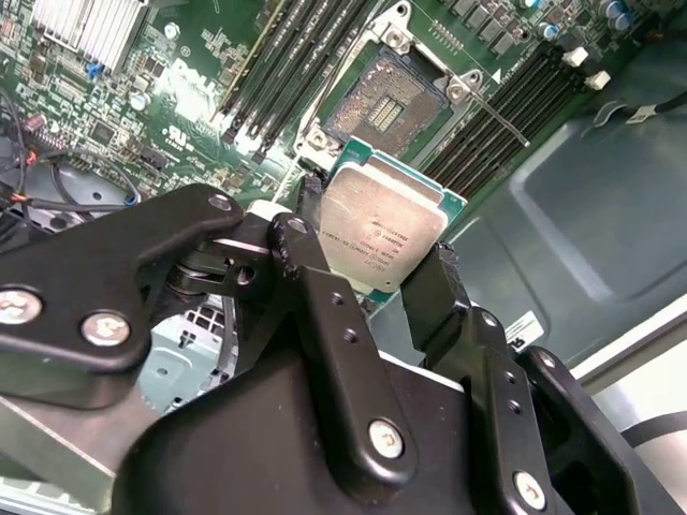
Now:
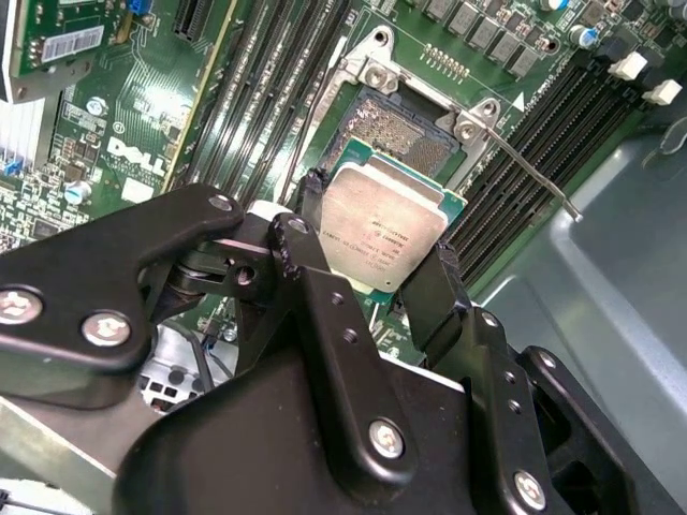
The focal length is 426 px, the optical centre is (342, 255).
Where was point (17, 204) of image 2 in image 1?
[84, 105]
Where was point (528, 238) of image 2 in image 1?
[492, 189]
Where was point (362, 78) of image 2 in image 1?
[383, 39]
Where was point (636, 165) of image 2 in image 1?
[576, 137]
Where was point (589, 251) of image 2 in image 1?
[536, 196]
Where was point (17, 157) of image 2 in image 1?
[99, 63]
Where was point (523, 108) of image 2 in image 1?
[499, 81]
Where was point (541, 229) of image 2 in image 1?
[503, 181]
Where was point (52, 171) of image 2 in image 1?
[121, 80]
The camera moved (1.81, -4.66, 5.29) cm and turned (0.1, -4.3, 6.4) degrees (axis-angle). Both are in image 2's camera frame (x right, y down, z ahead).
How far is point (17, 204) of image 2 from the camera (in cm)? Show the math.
Match in image 1: (84, 105)
Lens distortion: small
Without the rotation = (84, 105) rotated by (-0.1, 4.3, -6.4) degrees = (112, 139)
Disparity in x = 112 − 17 = 95 px
Pixels from centre = 112 − 342 = -230 px
Depth = (focal length × move right − pixels from centre × move ahead) / disparity = (426 × 1.81 − (-230) × 5.29) / 95 = (771.06 − (-1216.7)) / 95 = 1987.76 / 95 = 20.9 cm
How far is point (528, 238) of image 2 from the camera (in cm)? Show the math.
Match in image 1: (492, 189)
Lens distortion: small
Without the rotation = (492, 189) rotated by (-0.1, 4.3, -6.4) degrees = (520, 169)
Disparity in y = 169 − 238 = -69 px
Pixels from centre = 169 − 255 = -86 px
Depth = (focal length × move down − pixels from centre × move ahead) / disparity = (426 × (-4.66) − (-86) × 5.29) / (-69) = (-1985.16 − (-454.94)) / (-69) = -1530.22 / (-69) = 22.2 cm
